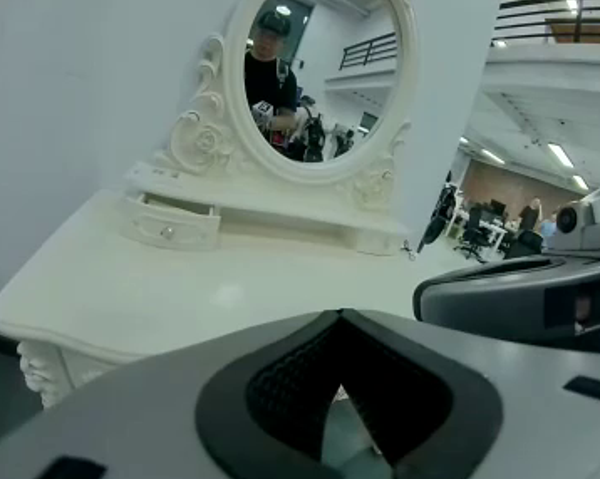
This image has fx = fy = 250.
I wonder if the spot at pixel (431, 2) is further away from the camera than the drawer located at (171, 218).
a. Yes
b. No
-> a.
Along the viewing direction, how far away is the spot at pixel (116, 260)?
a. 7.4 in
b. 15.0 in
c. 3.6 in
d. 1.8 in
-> b.
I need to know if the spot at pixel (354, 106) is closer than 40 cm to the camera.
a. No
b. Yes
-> a.
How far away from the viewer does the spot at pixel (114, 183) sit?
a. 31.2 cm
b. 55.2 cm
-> b.
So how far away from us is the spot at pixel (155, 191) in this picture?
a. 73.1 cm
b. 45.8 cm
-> b.
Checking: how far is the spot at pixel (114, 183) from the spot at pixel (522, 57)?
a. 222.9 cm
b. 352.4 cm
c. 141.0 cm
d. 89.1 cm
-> b.
